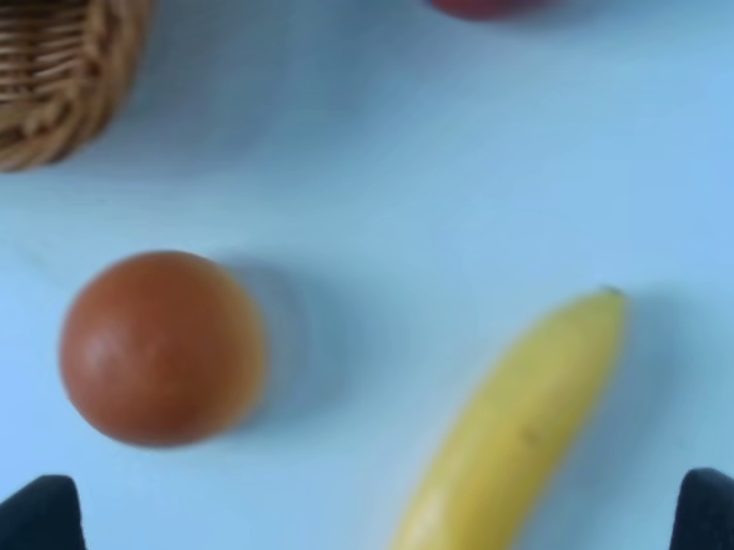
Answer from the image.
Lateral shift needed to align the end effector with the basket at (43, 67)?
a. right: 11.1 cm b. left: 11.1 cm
b.
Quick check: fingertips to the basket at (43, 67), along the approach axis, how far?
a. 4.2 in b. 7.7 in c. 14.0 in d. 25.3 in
b.
